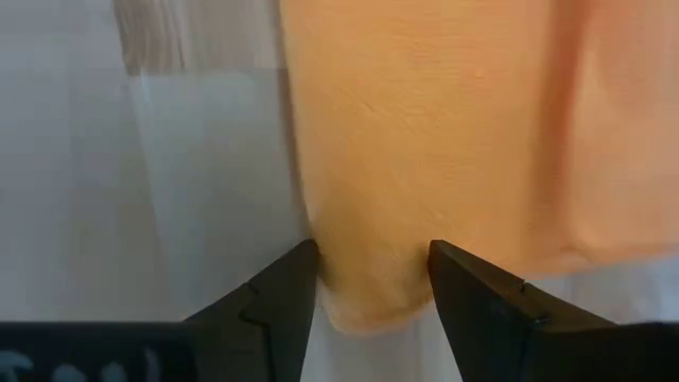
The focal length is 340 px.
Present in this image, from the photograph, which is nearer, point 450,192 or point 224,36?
point 224,36

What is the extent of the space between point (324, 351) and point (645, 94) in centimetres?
16.7

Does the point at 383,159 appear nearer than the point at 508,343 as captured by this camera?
No

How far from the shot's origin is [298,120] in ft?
0.34

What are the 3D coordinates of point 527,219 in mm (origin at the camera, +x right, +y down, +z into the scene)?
(73, 10, 134)

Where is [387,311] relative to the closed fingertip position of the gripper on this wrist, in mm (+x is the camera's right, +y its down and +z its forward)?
(5, 22, 8)

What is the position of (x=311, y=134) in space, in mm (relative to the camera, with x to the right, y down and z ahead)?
(-9, -18, 105)

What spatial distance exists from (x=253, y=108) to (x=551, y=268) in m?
0.13

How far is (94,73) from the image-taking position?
88 mm

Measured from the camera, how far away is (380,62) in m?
0.11

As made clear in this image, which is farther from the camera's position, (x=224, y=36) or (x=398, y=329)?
(x=398, y=329)

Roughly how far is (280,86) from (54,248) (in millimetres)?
75

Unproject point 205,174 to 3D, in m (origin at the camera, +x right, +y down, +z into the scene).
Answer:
(-0.039, -0.005, 0.099)

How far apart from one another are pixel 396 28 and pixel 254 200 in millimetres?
70

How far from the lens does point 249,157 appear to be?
0.336 ft

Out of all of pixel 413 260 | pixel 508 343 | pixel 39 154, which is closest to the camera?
pixel 508 343

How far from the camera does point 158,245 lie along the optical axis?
9.8 cm

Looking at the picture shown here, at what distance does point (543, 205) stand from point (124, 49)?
15.1 cm

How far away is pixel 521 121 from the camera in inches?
5.09

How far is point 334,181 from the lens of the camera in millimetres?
109

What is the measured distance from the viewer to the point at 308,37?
102 mm

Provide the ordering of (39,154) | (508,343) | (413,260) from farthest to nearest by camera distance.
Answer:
(413,260), (39,154), (508,343)

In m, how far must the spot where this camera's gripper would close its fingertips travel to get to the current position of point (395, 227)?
0.01

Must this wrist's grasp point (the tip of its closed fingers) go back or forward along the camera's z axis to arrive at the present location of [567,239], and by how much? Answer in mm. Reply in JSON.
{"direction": "forward", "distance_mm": 31}

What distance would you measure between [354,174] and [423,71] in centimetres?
4.2

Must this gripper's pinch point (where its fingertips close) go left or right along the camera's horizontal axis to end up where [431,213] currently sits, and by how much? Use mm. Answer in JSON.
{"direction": "right", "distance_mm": 21}

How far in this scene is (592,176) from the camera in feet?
0.47
